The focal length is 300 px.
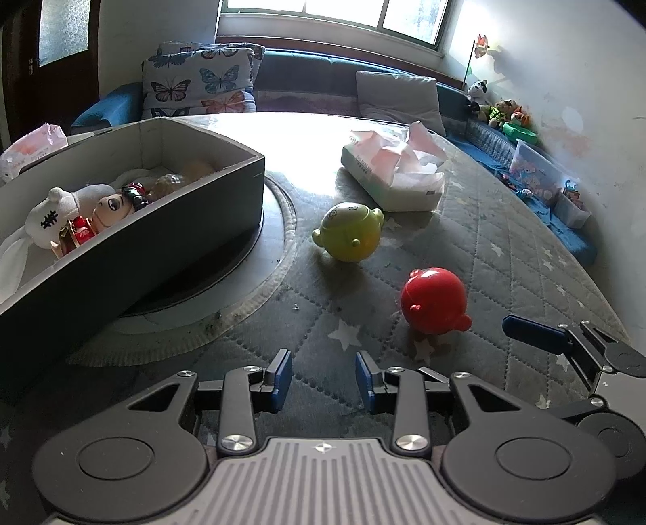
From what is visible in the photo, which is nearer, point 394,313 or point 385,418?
point 385,418

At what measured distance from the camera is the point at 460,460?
51 millimetres

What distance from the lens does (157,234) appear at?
0.567 feet

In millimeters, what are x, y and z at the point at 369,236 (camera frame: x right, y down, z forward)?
(34, -37, 227)

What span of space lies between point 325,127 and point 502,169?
160.2 centimetres

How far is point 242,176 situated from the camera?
21.8cm

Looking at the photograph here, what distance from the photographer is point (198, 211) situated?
19.7 cm

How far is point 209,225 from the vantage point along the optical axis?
0.712ft

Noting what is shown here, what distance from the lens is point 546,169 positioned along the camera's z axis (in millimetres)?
1312

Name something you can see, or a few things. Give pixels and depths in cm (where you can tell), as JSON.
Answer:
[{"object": "doll", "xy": [83, 230], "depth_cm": 16.7}, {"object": "yellow-green round toy", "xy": [349, 232], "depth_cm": 22.2}, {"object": "pink packet", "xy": [32, 147]}, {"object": "red round toy", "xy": [436, 301], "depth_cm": 19.0}, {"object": "dark open box", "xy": [161, 242], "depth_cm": 18.1}, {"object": "tissue box", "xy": [393, 177], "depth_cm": 29.5}]

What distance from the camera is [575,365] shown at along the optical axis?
0.135 metres

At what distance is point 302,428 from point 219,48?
70.47 inches

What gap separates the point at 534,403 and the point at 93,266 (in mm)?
332

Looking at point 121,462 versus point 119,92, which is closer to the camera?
point 121,462

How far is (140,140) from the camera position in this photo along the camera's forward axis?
0.277 meters

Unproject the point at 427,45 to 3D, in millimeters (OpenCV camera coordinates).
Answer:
(1006, -2348, 2127)

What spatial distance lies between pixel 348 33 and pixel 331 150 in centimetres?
239.6

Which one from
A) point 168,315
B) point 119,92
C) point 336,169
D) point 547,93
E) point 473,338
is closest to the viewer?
point 168,315
